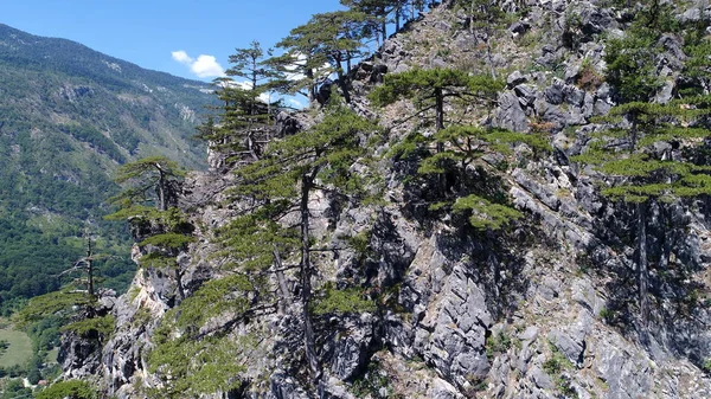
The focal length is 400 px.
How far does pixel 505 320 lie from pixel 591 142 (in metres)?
9.53

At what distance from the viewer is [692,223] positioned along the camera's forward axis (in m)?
19.6

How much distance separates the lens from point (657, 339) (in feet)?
57.9

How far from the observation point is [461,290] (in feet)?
59.0

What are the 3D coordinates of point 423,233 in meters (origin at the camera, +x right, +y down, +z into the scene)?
(3.43, 1.73, 20.31)

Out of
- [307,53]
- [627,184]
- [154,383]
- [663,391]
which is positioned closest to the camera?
[663,391]

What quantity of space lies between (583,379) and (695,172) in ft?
40.1

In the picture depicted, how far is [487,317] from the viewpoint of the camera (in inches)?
697

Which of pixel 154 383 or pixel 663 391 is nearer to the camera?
pixel 663 391

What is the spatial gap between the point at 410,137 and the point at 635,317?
13.0 m

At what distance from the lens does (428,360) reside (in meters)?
17.5

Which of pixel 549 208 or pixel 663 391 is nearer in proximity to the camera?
pixel 663 391

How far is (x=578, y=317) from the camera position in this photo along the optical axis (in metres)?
17.1

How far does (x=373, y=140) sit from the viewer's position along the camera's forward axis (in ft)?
61.3

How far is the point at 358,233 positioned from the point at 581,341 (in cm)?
1114

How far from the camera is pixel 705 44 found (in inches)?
920

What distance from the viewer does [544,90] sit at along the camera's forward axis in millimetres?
25031

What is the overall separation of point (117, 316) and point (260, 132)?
61.2ft

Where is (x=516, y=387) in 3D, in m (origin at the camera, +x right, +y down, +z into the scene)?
(6.32, 7.41, 15.88)

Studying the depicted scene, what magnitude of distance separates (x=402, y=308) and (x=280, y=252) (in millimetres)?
6954

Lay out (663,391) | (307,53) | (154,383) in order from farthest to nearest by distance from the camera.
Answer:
(307,53) > (154,383) > (663,391)

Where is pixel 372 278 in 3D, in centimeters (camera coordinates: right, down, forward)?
(88, 404, 2055)

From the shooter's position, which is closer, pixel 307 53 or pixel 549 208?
pixel 549 208
